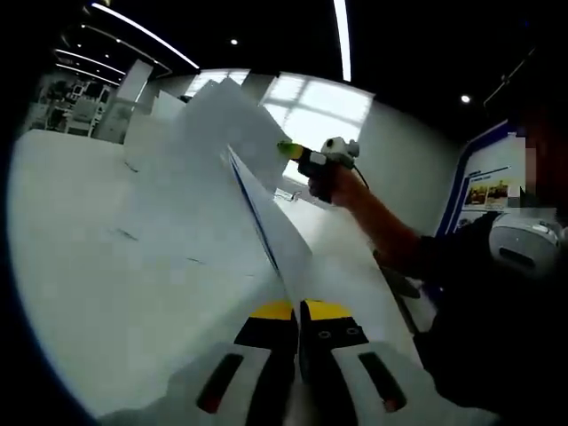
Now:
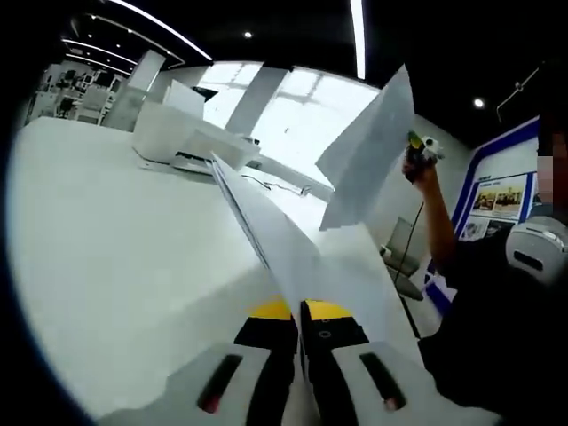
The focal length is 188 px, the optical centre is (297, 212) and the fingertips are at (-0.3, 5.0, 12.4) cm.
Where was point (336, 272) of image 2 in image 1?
[334, 272]
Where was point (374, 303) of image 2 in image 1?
[372, 303]
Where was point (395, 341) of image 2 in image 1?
[393, 340]
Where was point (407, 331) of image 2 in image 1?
[404, 329]
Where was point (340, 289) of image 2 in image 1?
[338, 293]
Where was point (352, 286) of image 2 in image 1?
[349, 289]
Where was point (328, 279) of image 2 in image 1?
[327, 279]
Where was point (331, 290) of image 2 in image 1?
[330, 291]
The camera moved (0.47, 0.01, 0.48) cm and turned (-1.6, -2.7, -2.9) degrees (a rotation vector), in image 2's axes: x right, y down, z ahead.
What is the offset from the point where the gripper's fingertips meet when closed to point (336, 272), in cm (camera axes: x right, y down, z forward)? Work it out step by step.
Match in image 1: (334, 272)
Lens distortion: small
With the camera's turn undone = (334, 272) rotated by (1.6, 2.7, 2.9) degrees = (340, 269)
Shift in x = 340 - 336 = 4 px, too small to triangulate
Depth by eye: about 30.6 cm
Right of the camera: about 6.8 cm
Down from the camera: about 10.3 cm
From the fingertips = (right, down, depth) - fingertips = (6.8, 10.3, 30.6) - (-0.3, 5.0, 12.4) = (7.1, 5.3, 18.2) cm
If I closed now, would that point be between the fingertips? no
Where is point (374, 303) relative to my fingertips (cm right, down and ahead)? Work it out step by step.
Match in image 1: (372, 303)
Lens distortion: too large to triangulate
Depth by eye: about 24.4 cm
Right of the camera: about 11.9 cm
Down from the camera: about 14.1 cm
From the fingertips = (right, down, depth) - fingertips = (11.9, 14.1, 24.4) - (-0.3, 5.0, 12.4) = (12.2, 9.1, 12.0) cm
If I closed now, would that point be between the fingertips? no
